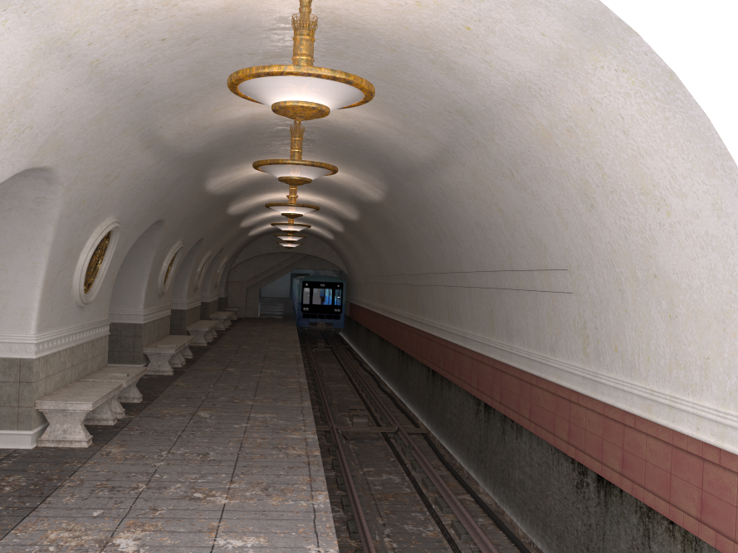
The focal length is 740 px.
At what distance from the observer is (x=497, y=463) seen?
10190 millimetres

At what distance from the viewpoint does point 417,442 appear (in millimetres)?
13810

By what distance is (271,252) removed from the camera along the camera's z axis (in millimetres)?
32508

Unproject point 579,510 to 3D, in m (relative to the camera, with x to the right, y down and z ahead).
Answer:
(2.11, 2.35, 7.38)

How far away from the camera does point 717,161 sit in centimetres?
428

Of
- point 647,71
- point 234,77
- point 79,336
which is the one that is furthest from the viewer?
point 79,336

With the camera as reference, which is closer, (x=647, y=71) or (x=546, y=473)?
(x=647, y=71)

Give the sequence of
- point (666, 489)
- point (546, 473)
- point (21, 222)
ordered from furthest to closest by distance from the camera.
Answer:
1. point (546, 473)
2. point (21, 222)
3. point (666, 489)

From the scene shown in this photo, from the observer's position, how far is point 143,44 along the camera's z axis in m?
5.61

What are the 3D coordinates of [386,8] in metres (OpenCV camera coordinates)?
(0.13, -1.95, 5.39)

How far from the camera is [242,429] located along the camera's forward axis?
9.34m

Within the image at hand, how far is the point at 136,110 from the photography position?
7013mm

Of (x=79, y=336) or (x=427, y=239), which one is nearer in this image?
(x=79, y=336)

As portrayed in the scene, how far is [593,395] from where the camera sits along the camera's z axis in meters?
6.85

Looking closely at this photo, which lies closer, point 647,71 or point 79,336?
point 647,71

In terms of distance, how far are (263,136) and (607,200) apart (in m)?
5.90

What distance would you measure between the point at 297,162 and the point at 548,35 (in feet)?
13.0

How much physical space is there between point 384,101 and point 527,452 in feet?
14.9

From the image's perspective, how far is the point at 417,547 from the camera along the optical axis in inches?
340

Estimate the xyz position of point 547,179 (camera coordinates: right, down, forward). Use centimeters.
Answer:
(161, -88, 667)

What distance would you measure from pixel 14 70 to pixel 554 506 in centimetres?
666

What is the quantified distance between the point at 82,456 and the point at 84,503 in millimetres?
1659

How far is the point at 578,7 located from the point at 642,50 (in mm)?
444
